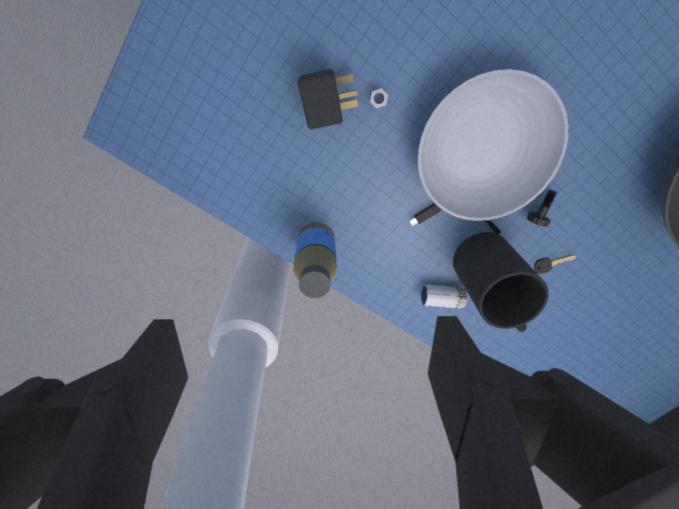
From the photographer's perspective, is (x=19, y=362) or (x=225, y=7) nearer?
(x=225, y=7)

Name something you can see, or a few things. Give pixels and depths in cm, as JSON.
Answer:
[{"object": "battery", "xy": [444, 296], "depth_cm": 46.7}, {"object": "plug", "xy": [325, 98], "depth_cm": 33.7}, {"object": "mug", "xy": [507, 296], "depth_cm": 44.4}, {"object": "nut", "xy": [382, 102], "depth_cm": 37.3}, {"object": "bolt", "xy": [492, 226], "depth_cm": 44.2}, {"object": "bowl", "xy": [492, 144], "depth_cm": 40.1}]

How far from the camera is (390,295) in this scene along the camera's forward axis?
1.614 ft

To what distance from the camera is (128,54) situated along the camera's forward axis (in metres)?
0.353

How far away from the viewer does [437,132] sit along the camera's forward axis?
1.267 feet

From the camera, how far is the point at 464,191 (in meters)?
0.418

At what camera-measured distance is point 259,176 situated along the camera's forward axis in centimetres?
41.2

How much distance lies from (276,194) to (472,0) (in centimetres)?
25.8

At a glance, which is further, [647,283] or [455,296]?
[647,283]

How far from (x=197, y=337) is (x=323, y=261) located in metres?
1.077

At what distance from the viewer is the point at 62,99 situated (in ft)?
3.084

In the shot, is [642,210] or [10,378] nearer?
[642,210]

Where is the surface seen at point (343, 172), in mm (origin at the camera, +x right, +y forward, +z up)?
(4, 413, 88)

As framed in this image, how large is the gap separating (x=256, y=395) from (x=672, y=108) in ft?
1.715

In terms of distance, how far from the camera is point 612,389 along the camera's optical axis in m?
0.592

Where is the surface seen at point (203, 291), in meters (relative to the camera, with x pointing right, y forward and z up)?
(-0.430, 1.220, -0.115)

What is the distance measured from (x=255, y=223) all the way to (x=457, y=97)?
24.6 cm

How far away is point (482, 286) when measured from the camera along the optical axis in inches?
15.35
